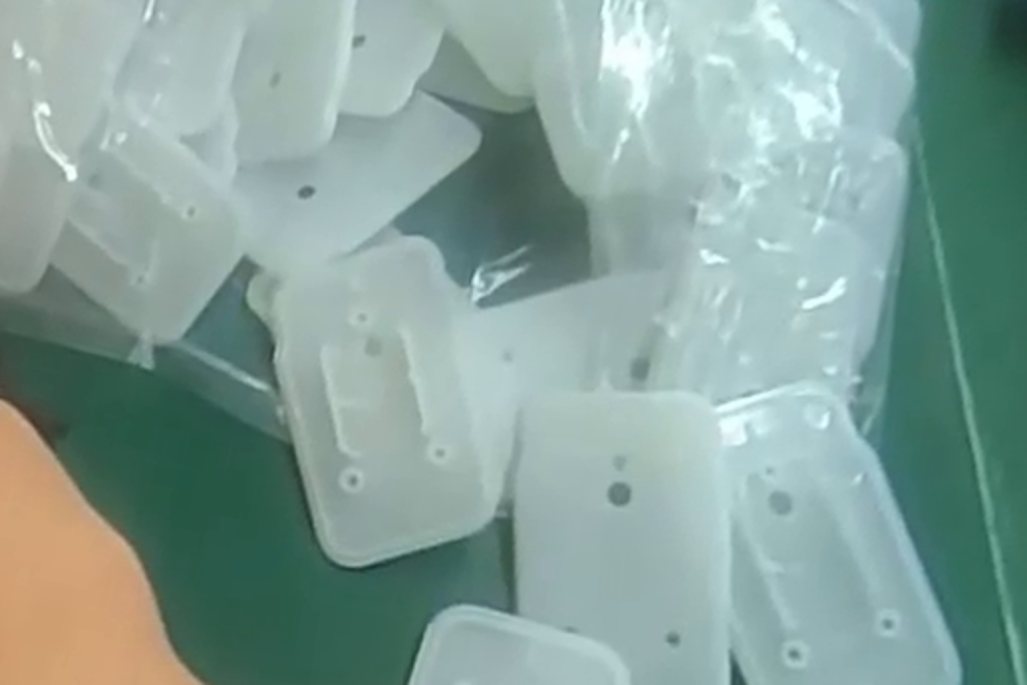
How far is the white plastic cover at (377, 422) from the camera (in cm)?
30.8
